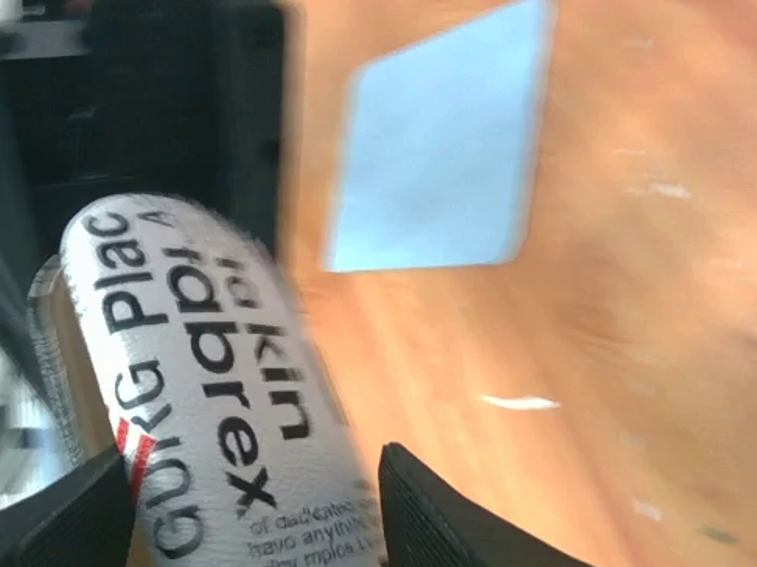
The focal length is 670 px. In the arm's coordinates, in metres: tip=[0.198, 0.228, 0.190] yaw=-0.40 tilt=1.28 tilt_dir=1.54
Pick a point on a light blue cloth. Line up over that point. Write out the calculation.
Light blue cloth: at (434, 190)
Spot straight below the gripper: (630, 488)
Gap right in the image ≈ -0.085 m
Gap up in the image ≈ 0.165 m
Image right, in the arm's axes = (cos(yaw), sin(yaw)) = (cos(-0.40), sin(-0.40)) = (0.921, -0.389)
Image up, in the arm's axes = (-sin(yaw), cos(yaw)) = (0.389, 0.921)
Move = gap right × image right + gap up × image up = -0.085 × (0.921, -0.389) + 0.165 × (0.389, 0.921) = (-0.014, 0.185) m
Goal = tip + move = (0.198, 0.228) + (-0.014, 0.185) = (0.184, 0.413) m
Length of the move = √((-0.014)² + 0.185²) = 0.186 m
Already lined up (within 0.02 m)? 0.186 ≥ 0.02, so no
